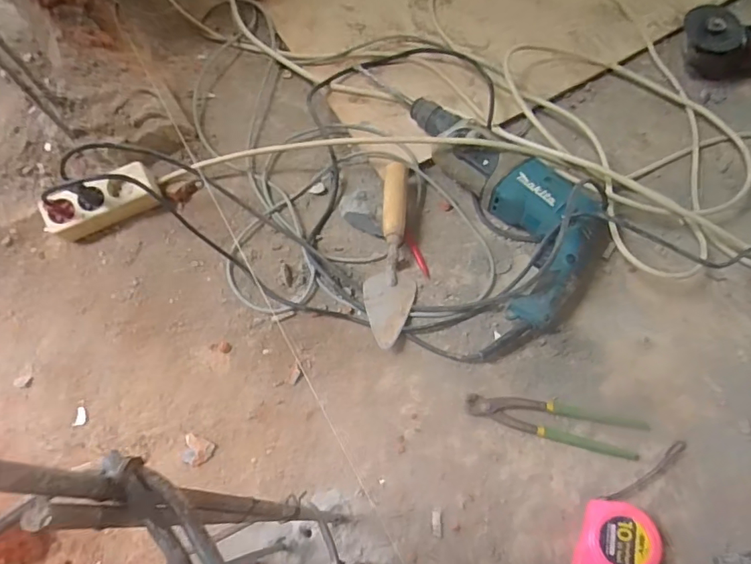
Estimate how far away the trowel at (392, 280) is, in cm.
70.3
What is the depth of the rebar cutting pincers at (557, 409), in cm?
63.2
